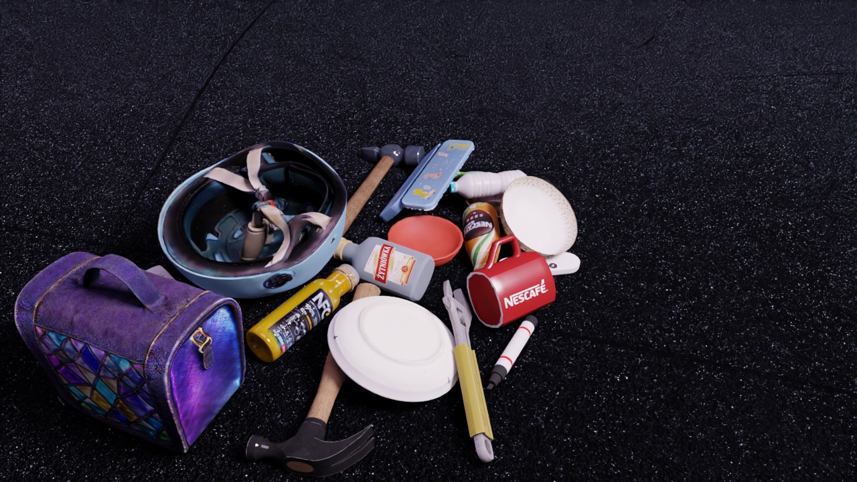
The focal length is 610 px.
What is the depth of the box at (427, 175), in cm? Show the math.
Edges: (451, 139), (388, 221)
Actual span parallel to the image plane ~ 18.6 cm
Span in the image = sqrt((451 - 388)**2 + (221 - 139)**2) = 103 px
Depth = focal length * actual span / span in the image = 610 * 18.6 / 103 = 110.2 cm
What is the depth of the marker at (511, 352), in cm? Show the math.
Edges: (534, 316), (487, 389)
Actual span parallel to the image plane ~ 11.7 cm
Span in the image = sqrt((534 - 487)**2 + (389 - 316)**2) = 87 px
Depth = focal length * actual span / span in the image = 610 * 11.7 / 87 = 82.0 cm
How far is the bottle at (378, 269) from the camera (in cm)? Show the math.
Edges: (338, 246), (429, 282)
Actual span parallel to the image plane ~ 15.0 cm
Span in the image = sqrt((429 - 338)**2 + (282 - 246)**2) = 98 px
Depth = focal length * actual span / span in the image = 610 * 15.0 / 98 = 93.4 cm
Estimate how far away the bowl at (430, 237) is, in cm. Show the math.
Edges: (397, 221), (457, 253)
Actual span parallel to the image plane ~ 11.1 cm
Span in the image = sqrt((457 - 397)**2 + (253 - 221)**2) = 68 px
Depth = focal length * actual span / span in the image = 610 * 11.1 / 68 = 99.6 cm
